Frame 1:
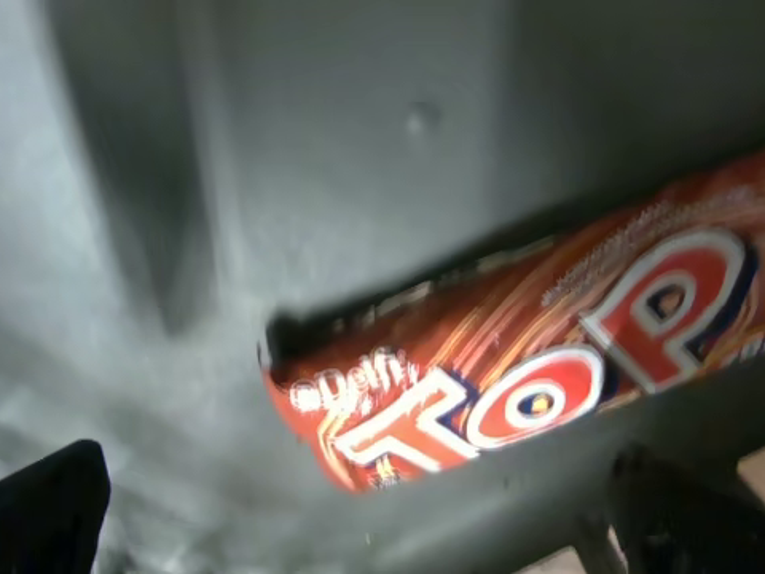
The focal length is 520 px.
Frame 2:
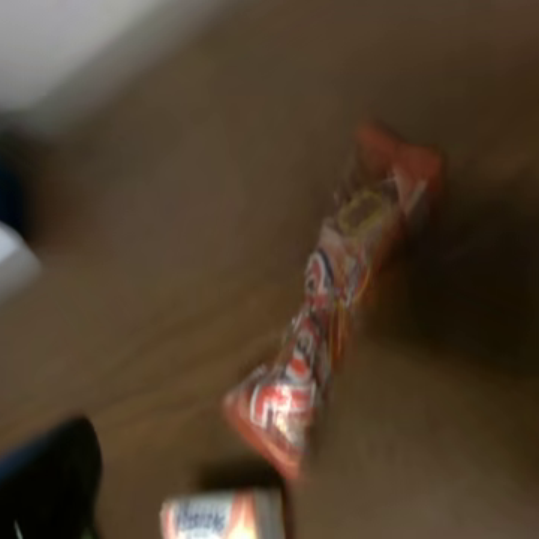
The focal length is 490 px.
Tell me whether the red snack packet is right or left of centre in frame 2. right
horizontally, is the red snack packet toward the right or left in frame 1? right
